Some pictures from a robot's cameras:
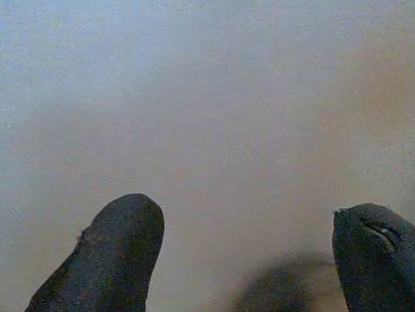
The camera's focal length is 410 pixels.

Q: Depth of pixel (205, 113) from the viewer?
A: 0.399 m.
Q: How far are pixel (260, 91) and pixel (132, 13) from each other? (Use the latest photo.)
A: 0.152 m.
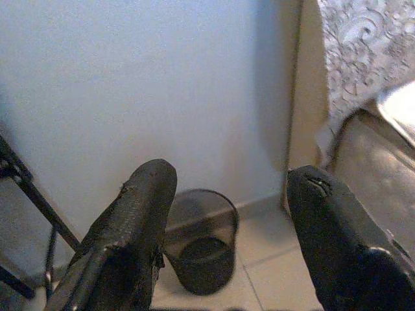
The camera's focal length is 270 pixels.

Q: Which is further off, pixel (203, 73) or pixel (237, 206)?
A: Pixel (237, 206).
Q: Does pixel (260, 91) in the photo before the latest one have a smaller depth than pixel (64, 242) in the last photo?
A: Yep.
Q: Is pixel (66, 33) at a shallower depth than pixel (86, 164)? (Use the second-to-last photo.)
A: Yep.
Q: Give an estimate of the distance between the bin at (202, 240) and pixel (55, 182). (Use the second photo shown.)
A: 0.493 m.
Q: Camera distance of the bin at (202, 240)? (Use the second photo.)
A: 0.913 m.
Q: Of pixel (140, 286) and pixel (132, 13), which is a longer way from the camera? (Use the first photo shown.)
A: Pixel (132, 13).
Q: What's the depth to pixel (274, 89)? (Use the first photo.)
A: 0.408 m.
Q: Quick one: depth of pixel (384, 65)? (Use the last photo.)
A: 0.480 m.
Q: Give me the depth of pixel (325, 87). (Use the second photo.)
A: 0.494 m.
